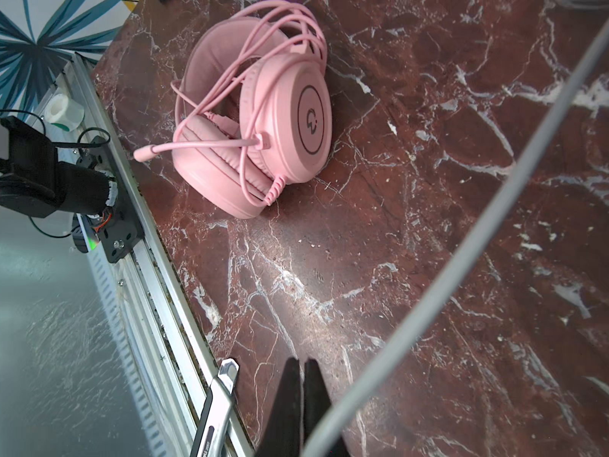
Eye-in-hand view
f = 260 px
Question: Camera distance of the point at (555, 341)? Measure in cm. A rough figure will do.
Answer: 19

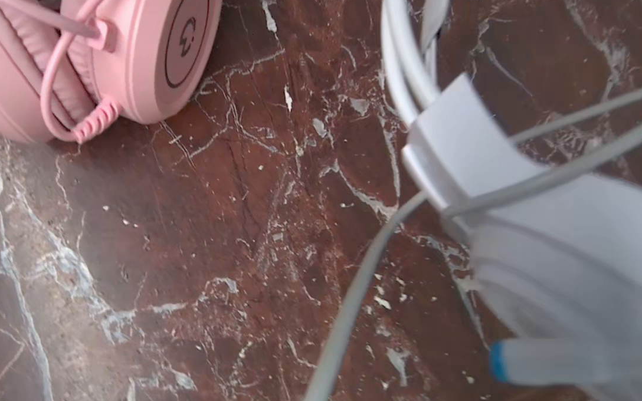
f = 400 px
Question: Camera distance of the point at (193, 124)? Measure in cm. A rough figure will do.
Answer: 26

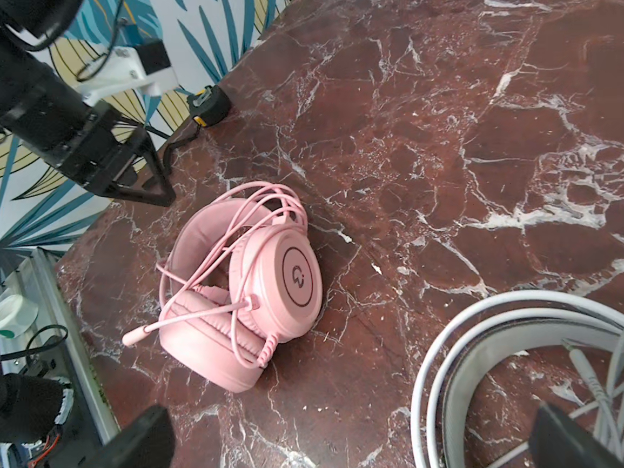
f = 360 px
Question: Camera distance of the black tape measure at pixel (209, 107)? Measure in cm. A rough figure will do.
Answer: 59

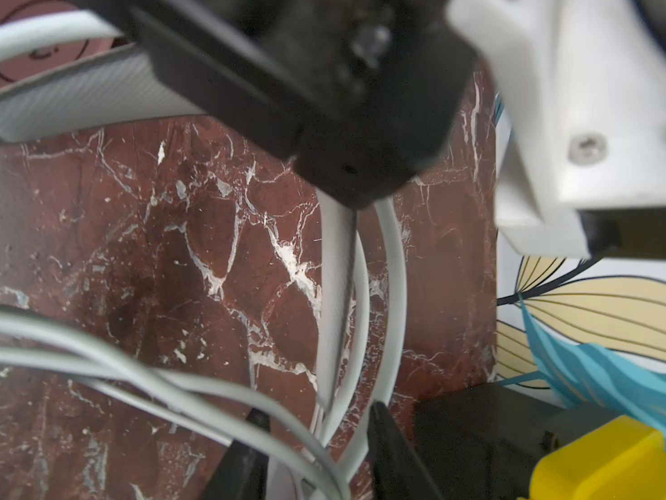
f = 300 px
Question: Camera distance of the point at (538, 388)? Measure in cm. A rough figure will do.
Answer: 42

